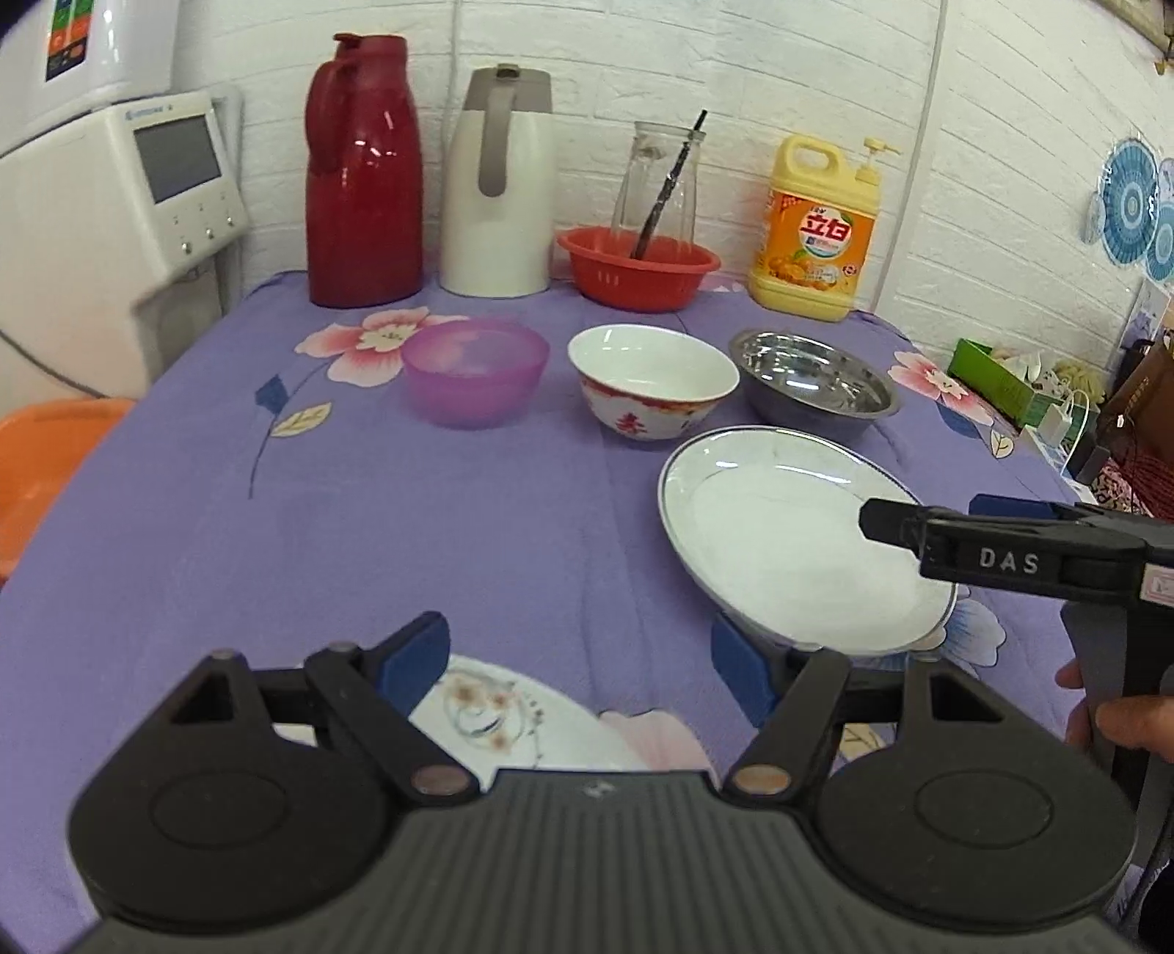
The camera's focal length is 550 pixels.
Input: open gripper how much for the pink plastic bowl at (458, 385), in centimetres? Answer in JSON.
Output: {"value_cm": 8.9}
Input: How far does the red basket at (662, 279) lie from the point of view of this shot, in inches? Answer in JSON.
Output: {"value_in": 21.2}
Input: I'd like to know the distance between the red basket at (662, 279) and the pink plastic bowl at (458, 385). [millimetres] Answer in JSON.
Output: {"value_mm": 307}
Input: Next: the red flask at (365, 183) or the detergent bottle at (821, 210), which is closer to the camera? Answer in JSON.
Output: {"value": "red flask"}
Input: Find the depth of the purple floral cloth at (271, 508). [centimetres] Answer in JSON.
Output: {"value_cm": 26.6}
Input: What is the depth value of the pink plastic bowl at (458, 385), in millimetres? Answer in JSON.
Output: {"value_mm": 318}
